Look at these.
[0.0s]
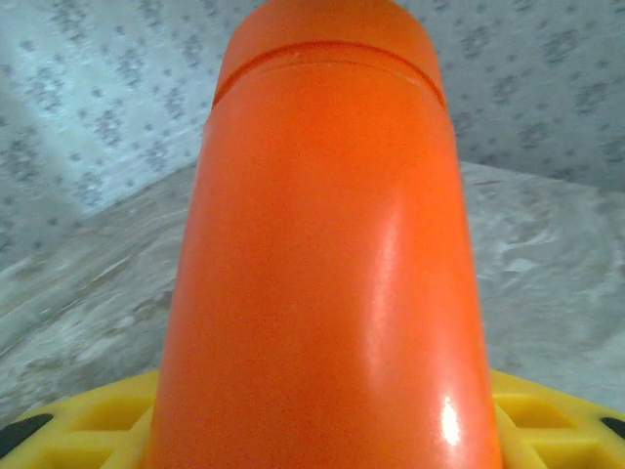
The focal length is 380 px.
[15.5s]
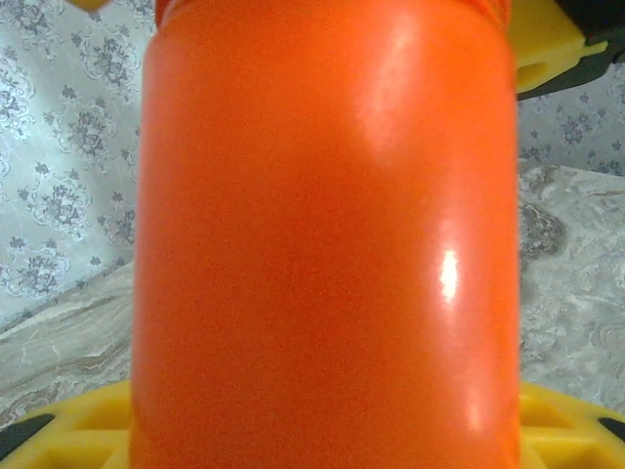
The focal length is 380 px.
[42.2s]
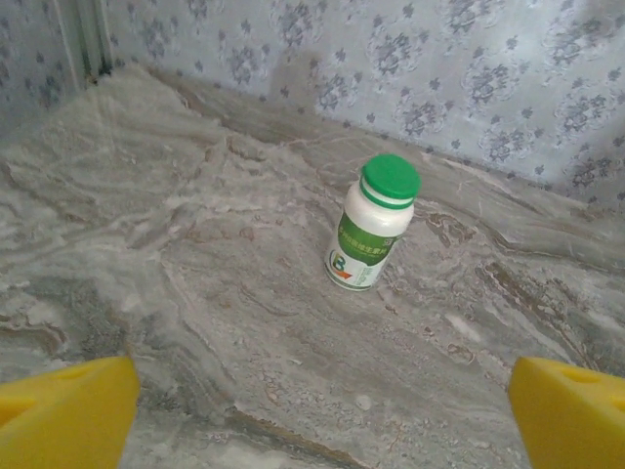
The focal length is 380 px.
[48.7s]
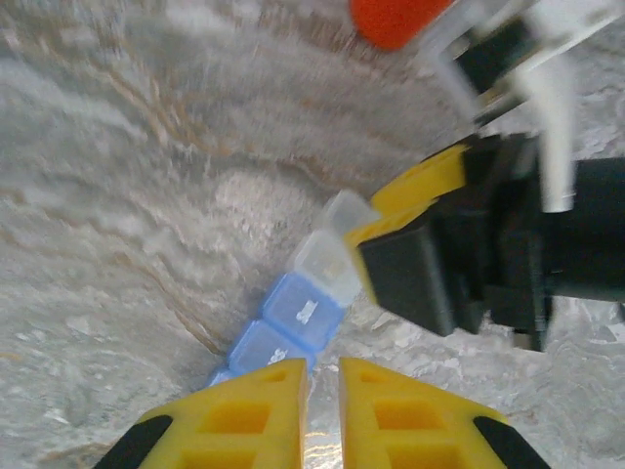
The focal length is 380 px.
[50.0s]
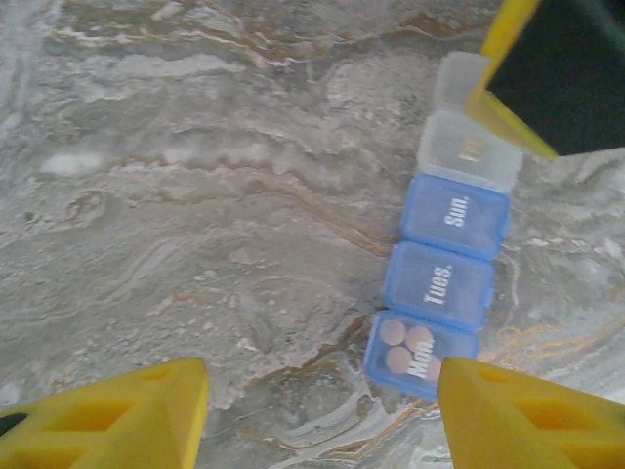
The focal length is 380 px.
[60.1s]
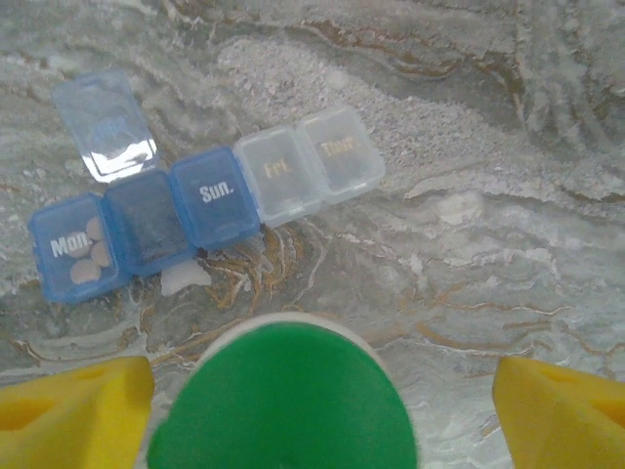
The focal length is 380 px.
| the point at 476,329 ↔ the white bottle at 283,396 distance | 130 millimeters |
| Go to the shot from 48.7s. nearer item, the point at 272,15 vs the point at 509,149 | The point at 509,149 |
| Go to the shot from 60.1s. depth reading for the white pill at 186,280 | 168 millimeters |
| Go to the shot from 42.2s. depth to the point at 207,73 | 499 millimeters |
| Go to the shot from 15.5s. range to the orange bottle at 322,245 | 45 millimeters |
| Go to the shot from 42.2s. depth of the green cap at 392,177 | 257 millimeters |
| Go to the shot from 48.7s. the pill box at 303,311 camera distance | 199 millimeters |
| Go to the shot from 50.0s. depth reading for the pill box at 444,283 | 148 millimeters |
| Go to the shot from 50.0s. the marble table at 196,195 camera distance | 188 millimeters |
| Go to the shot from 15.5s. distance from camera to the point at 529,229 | 455 millimeters |
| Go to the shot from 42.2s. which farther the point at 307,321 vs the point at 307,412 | The point at 307,321 |
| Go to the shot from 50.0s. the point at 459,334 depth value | 144 millimeters |
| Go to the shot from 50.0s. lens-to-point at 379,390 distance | 165 millimeters |
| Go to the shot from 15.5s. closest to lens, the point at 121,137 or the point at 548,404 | The point at 548,404 |
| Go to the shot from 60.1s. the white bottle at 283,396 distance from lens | 65 millimeters |
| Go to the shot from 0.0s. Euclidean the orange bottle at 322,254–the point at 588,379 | 340 millimeters |
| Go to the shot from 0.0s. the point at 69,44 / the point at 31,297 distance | 295 millimeters |
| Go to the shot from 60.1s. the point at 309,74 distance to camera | 204 millimeters |
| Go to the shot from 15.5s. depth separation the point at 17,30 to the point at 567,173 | 179 millimeters |
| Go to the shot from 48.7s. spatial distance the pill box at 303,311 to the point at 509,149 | 124 millimeters |
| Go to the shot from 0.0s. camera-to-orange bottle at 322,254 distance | 51 millimeters |
